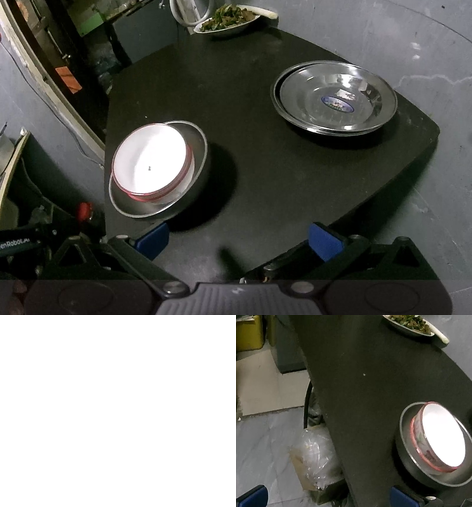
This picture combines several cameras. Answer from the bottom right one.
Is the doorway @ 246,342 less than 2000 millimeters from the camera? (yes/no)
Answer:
Yes.
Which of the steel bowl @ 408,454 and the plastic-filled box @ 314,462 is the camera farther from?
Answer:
The plastic-filled box.
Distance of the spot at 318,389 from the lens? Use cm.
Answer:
31.5 centimeters.
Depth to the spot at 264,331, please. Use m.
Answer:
1.705 meters.
